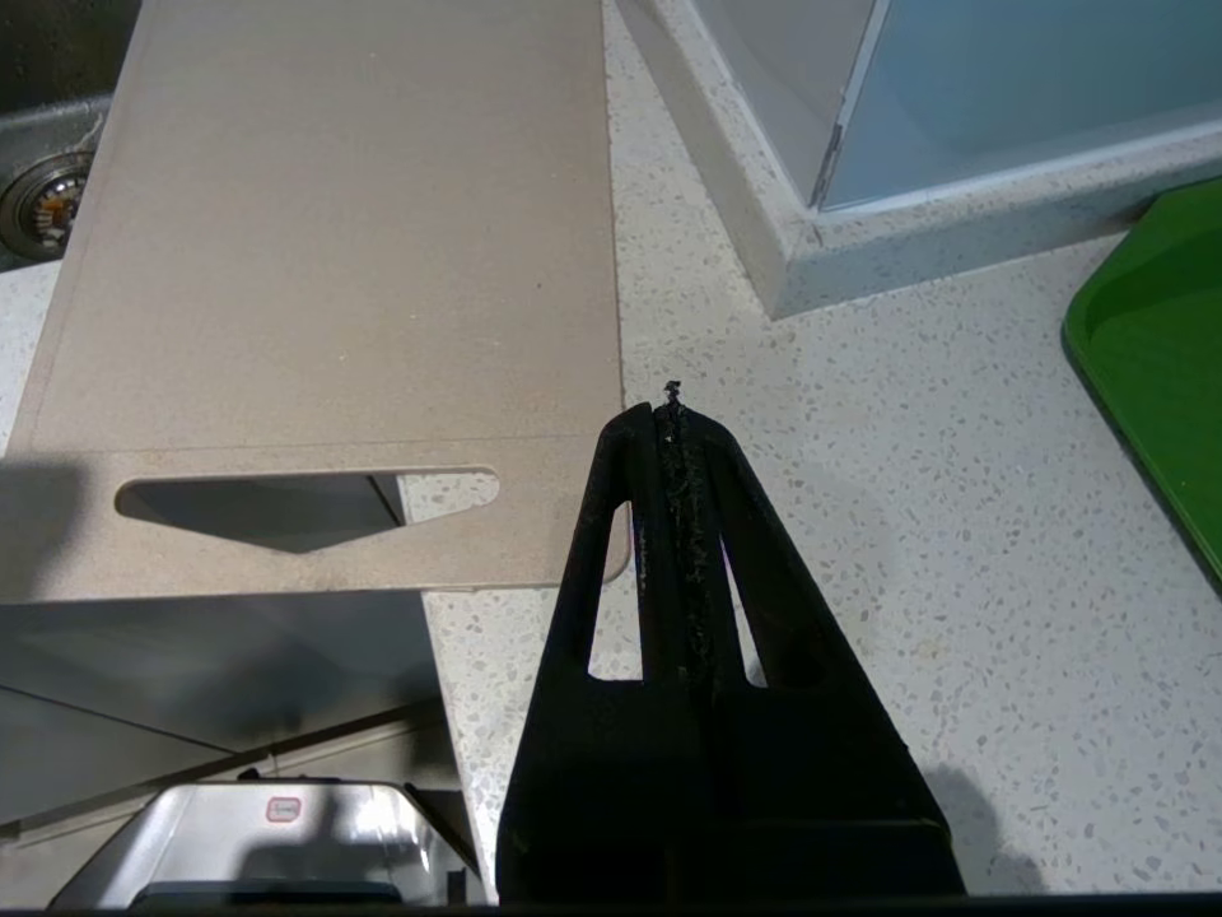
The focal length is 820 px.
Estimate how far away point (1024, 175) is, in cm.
34.8
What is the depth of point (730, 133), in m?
0.360
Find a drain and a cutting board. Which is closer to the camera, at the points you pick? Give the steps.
Drain: at (37, 208), depth ≈ 66.7 cm
Cutting board: at (336, 297), depth ≈ 37.7 cm
Compare the depths: 37.7 < 66.7
Closer to the camera: cutting board
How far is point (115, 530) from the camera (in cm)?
31.8
